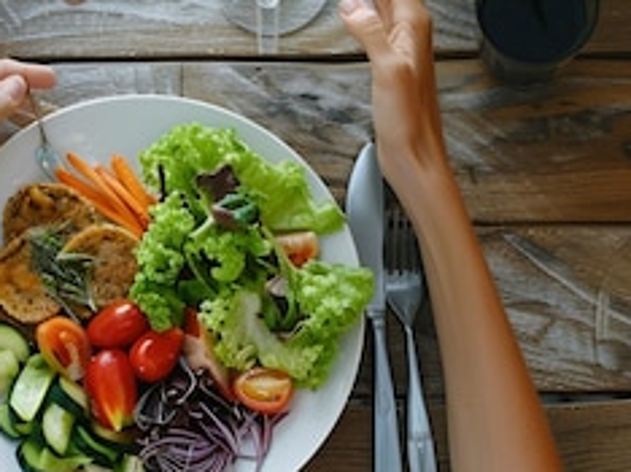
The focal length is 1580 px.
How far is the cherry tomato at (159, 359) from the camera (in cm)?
143.4
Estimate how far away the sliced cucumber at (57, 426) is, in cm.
143.9
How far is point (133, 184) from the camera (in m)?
1.479
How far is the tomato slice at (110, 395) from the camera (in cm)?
142.6
